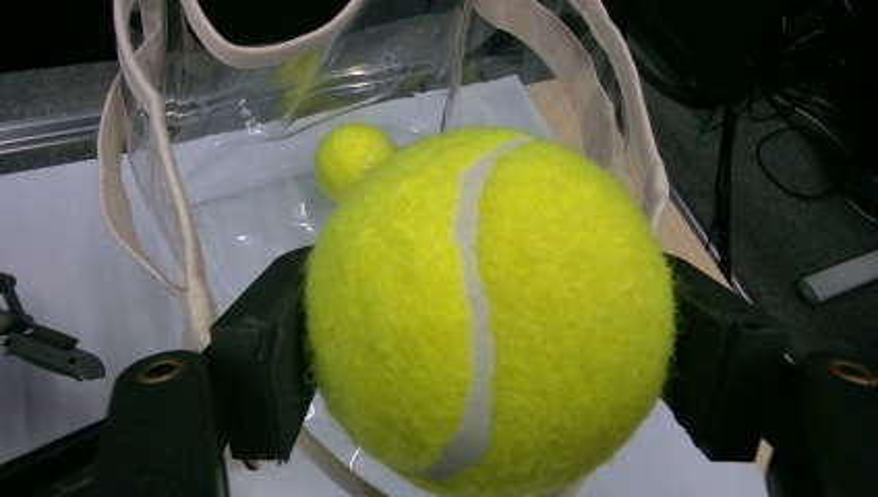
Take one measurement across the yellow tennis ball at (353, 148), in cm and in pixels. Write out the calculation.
Actual size ≈ 5.8 cm
Endpoints: (319, 180), (376, 128)
Apparent size = sqrt((376 - 319)^2 + (180 - 128)^2) = 77 px
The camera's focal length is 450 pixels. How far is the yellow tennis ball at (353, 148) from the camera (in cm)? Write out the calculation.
Depth = focal length * actual size / apparent size = 450 * 5.8 / 77 = 33.9 cm
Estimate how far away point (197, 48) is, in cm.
22.5
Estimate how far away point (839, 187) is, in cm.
140.3
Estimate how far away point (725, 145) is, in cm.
141.7
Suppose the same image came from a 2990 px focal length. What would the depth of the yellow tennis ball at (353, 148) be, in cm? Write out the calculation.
Depth = focal length * actual size / apparent size = 2990 * 5.8 / 77 = 225.2 cm
